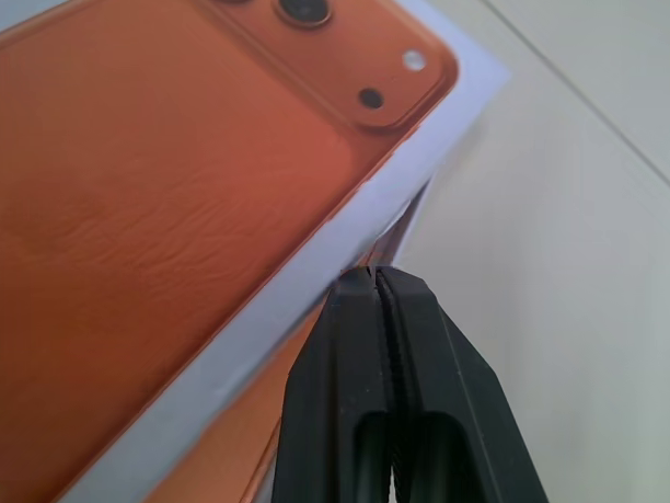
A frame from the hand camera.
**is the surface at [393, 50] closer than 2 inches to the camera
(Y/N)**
N

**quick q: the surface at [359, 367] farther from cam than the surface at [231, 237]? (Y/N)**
N

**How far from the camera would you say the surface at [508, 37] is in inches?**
About 7.0 inches

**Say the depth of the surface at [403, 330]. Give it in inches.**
About 2.7 inches

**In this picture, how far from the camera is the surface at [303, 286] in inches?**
About 3.6 inches

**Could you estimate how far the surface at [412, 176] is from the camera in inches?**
About 4.2 inches

